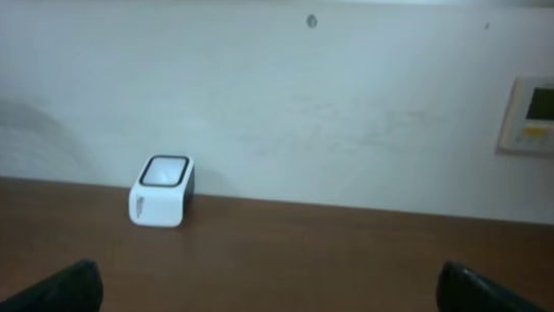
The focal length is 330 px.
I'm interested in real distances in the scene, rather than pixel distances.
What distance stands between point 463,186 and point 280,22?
17.87 inches

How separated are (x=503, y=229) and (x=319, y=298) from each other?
0.403 m

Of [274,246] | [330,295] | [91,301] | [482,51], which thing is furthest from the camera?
[482,51]

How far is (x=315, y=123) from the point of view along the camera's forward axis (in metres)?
0.637

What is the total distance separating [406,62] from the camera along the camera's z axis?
1.910 feet

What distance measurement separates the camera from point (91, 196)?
64.2 centimetres

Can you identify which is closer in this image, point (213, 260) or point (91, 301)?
point (91, 301)

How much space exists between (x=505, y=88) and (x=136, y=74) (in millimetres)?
663

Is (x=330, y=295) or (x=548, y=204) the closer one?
(x=330, y=295)

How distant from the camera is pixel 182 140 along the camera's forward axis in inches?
26.41

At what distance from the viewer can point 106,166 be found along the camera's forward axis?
700mm

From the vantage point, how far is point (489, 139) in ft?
1.969

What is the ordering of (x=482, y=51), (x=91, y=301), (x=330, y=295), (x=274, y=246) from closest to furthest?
(x=91, y=301) < (x=330, y=295) < (x=274, y=246) < (x=482, y=51)

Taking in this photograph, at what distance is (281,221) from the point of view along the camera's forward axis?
595 millimetres

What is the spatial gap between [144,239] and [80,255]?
0.089 m

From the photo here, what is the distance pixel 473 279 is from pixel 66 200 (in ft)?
2.322

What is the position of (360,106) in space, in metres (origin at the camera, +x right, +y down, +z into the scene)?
(0.153, -0.091, 0.615)

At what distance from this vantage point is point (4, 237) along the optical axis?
19.52 inches

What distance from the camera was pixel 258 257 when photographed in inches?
19.22

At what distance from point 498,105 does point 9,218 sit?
862mm

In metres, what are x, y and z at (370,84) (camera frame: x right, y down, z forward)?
(0.168, -0.128, 0.601)

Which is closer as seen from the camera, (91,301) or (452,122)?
(91,301)

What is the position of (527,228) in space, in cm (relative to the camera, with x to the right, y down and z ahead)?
(45.6, 13.2, 61.6)
